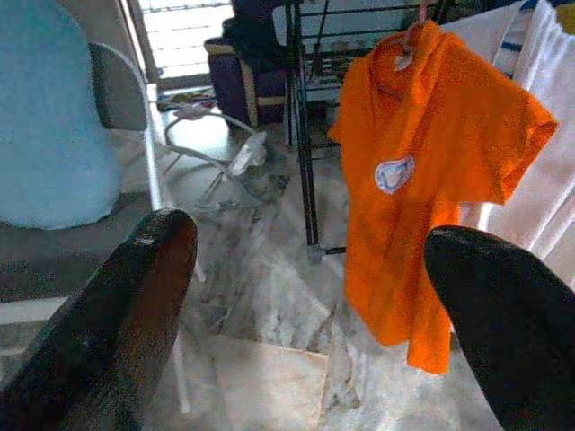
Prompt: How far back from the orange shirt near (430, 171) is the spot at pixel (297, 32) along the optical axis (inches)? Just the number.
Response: 17.1

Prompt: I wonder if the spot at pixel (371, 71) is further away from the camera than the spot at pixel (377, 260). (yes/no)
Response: No

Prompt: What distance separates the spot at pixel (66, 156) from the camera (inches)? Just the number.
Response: 27.1

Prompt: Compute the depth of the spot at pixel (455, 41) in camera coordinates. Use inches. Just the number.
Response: 18.2

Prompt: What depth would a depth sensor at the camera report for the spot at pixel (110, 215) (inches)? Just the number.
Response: 30.4

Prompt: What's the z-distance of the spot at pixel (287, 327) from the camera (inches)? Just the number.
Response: 38.7

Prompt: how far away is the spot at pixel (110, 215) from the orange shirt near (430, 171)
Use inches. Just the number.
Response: 25.0

